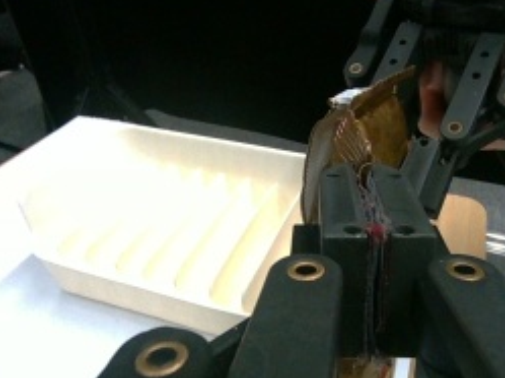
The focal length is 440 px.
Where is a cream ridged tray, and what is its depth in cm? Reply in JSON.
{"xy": [161, 212], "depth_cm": 37.2}
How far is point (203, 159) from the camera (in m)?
0.411
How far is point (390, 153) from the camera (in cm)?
16.0
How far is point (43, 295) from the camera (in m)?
0.369
